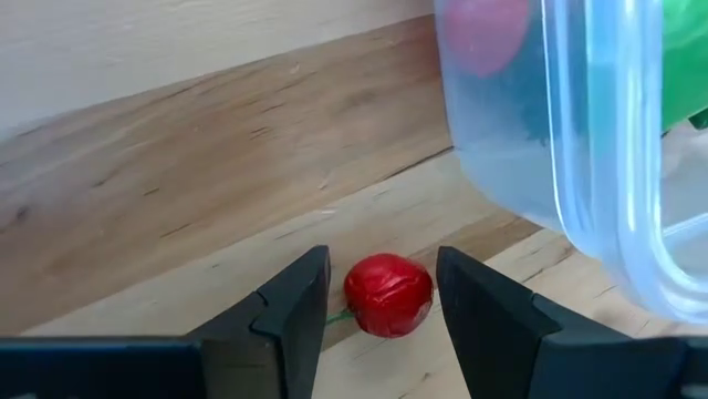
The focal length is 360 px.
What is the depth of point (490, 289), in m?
0.077
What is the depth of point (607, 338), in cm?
5.7
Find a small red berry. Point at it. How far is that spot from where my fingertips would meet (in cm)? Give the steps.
Where the fingertips would meet: at (390, 265), depth: about 11.0 cm
Small red berry: at (388, 293), depth: about 10.3 cm
Forward = object depth - fingertip depth = 10.3 - 11.0 = -0.7 cm
Right of the fingertips: about -0.1 cm
Down from the fingertips: about 0.7 cm
Distance = sqrt(forward^2 + right^2 + down^2) = sqrt((-0.7)^2 + (-0.1)^2 + 0.7^2) = 1.0 cm
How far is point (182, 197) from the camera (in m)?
0.095
